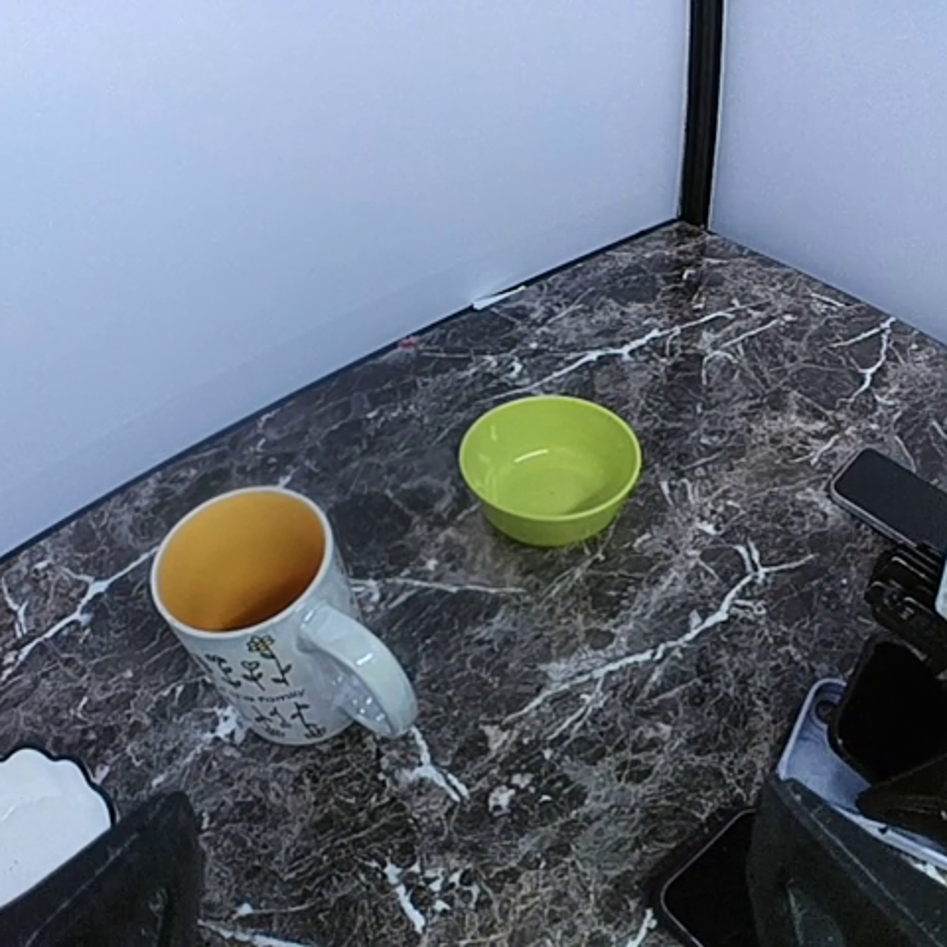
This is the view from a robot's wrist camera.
Prompt: Quick check: does the phone at x=894, y=711 need to move right to match the stationary gripper's horizontal position?
Response: No.

Prompt: From the gripper's fingertips, is the small white scalloped dish at x=14, y=827 at most 73 centimeters away in a straight line?
Response: Yes.

Prompt: Straight-line from the fingertips, is the case at x=831, y=760 further than 60 centimeters away?
Response: No.

